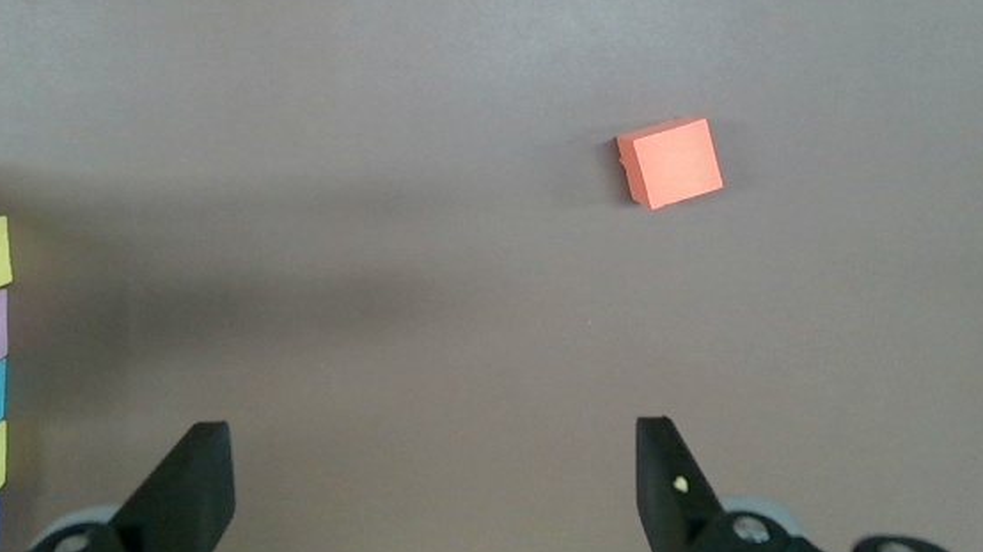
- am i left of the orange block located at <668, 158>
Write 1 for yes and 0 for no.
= 1
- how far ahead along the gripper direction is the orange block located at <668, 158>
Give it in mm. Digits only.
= 388
